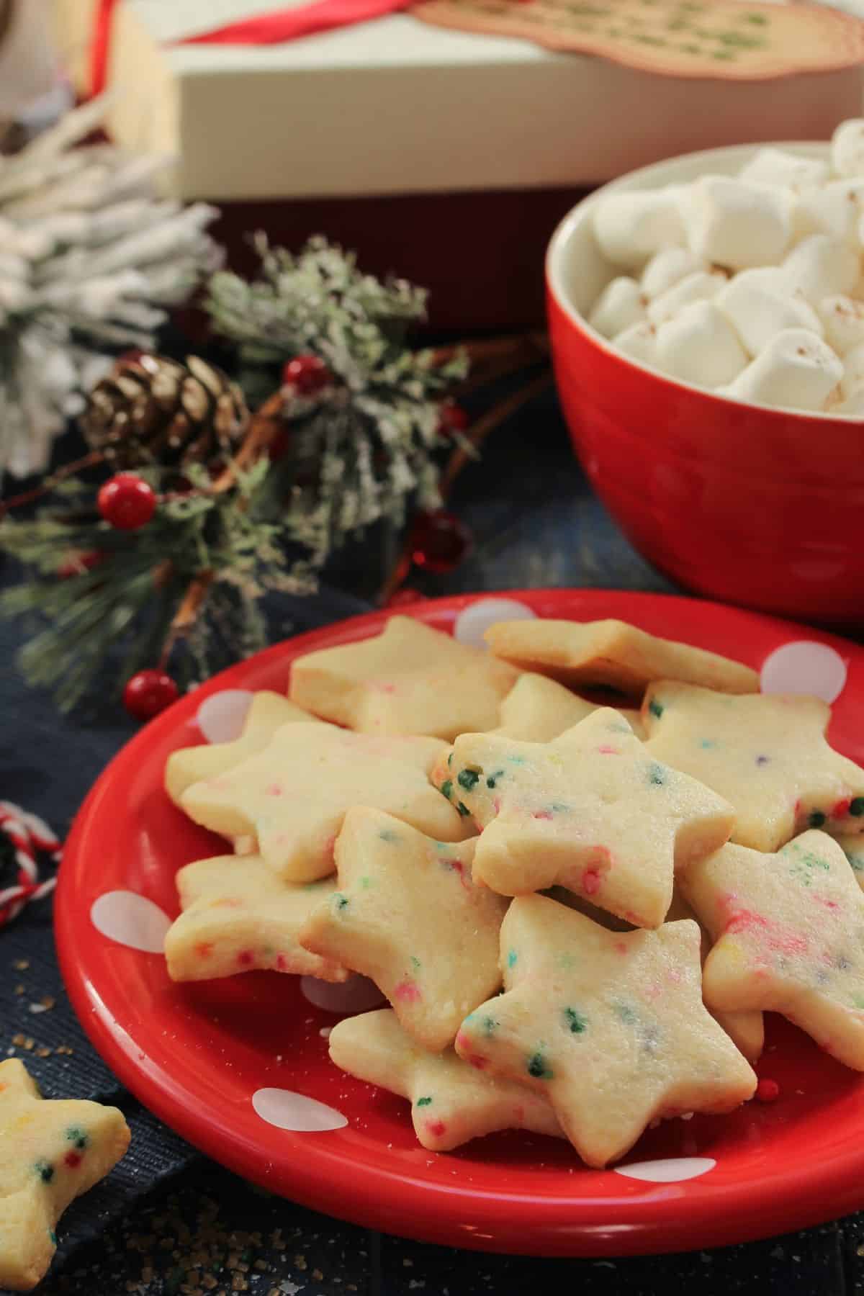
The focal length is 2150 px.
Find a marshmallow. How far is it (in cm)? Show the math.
Pixel: (789, 374)
Edge pixels: (724, 392), (838, 359)
Span in pixels = √((838 - 724)² + (392 - 359)²) = 119 px
True span ≈ 2.7 cm
Distance from the camera = focal length × true span / span in pixels = 2150 × 2.7 / 119 = 48.8 cm
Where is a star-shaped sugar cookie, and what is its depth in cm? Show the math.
Pixel: (604, 1025)
Edge pixels: (502, 963), (736, 1106)
Span in pixels = √((736 - 502)² + (1106 - 963)²) = 274 px
True span ≈ 5.0 cm
Distance from the camera = focal length × true span / span in pixels = 2150 × 5.0 / 274 = 39.2 cm
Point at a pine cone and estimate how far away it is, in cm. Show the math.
Pixel: (165, 414)
Edge pixels: (82, 415), (248, 414)
Span in pixels = √((248 - 82)² + (415 - 414)²) = 166 px
True span ≈ 4.5 cm
Distance from the camera = focal length × true span / span in pixels = 2150 × 4.5 / 166 = 58.3 cm
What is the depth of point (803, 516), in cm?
49.8
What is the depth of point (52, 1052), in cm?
45.3
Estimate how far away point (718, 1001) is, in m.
0.410
